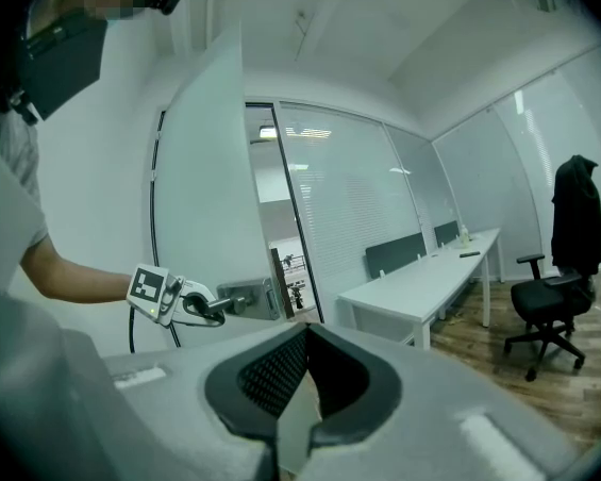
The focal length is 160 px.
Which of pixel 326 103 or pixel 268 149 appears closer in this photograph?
pixel 326 103

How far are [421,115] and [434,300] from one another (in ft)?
9.084

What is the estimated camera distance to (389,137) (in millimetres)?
1418

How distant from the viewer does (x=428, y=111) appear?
1560 millimetres

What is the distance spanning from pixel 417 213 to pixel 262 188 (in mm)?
2532

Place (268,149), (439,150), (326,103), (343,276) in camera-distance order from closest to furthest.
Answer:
(343,276)
(326,103)
(439,150)
(268,149)

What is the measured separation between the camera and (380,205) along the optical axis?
1.215 metres

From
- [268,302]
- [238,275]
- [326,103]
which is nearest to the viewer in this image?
[268,302]

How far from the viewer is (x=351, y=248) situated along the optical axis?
42.23 inches

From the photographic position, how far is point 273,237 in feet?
9.992

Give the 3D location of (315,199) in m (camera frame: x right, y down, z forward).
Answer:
(0.098, -0.273, 1.042)

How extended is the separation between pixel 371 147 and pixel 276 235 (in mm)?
2237

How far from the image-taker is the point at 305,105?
1.147 metres

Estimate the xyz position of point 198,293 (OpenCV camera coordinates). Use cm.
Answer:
(-21.9, 11.2, 30.4)

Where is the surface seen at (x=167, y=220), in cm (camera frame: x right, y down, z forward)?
(-74.8, -11.0, 75.9)

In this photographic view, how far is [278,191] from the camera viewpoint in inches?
116.91

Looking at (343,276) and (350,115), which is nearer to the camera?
(343,276)

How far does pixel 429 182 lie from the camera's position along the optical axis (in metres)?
1.523

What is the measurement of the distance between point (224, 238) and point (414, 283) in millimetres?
1086

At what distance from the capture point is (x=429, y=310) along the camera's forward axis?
454 millimetres

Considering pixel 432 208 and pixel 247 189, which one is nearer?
pixel 247 189

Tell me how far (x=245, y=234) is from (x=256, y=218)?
0.377ft

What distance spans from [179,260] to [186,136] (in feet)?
2.630
